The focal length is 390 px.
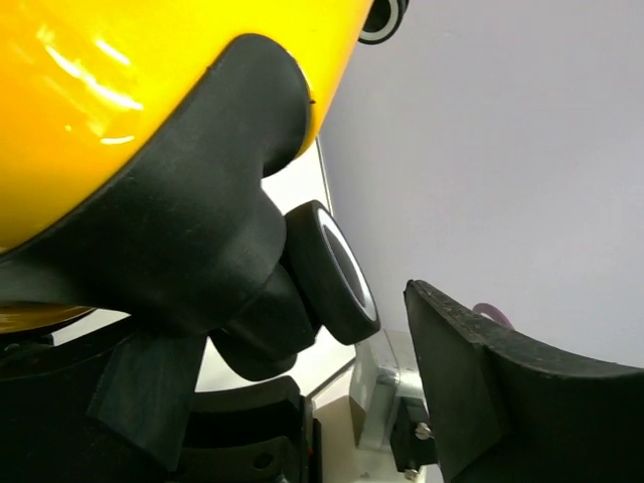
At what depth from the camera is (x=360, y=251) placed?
619mm

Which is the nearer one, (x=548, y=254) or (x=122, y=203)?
(x=122, y=203)

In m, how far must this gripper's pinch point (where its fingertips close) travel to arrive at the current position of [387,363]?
0.05

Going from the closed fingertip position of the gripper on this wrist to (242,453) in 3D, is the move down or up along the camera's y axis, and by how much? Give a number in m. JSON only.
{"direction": "down", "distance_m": 0.065}

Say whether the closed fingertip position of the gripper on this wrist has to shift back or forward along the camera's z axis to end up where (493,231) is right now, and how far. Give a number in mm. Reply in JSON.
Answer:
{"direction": "forward", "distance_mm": 373}

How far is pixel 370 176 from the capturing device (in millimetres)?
596

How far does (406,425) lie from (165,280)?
11.6cm

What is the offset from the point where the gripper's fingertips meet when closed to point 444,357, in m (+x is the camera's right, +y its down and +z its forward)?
(0.039, 0.014, -0.041)

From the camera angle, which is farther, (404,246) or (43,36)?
(404,246)

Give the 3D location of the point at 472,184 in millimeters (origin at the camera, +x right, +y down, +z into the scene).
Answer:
(198, -84, 528)

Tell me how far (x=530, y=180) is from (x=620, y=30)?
7.04 inches

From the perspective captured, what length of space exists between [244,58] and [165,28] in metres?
0.01

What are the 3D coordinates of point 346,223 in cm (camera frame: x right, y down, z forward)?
(3.4, -3.7, 62.5)

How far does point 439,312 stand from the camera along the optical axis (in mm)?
113

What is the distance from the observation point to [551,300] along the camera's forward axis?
49.7cm

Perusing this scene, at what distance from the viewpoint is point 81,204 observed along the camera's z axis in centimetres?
5.9

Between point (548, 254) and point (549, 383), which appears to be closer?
point (549, 383)

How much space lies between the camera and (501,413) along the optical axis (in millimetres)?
74

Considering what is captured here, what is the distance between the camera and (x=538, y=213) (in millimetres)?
492

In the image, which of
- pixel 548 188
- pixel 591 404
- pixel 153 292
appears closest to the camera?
pixel 591 404

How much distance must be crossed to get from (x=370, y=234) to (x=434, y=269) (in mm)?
108

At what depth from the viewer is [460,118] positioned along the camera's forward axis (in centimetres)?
52.5

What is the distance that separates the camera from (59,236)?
0.200ft

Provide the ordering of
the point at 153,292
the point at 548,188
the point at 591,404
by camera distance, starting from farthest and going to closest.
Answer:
the point at 548,188
the point at 153,292
the point at 591,404

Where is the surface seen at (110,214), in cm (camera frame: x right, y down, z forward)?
(-3.4, -0.5, 6.2)

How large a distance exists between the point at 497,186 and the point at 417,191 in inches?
4.24

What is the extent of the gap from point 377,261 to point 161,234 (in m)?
0.55
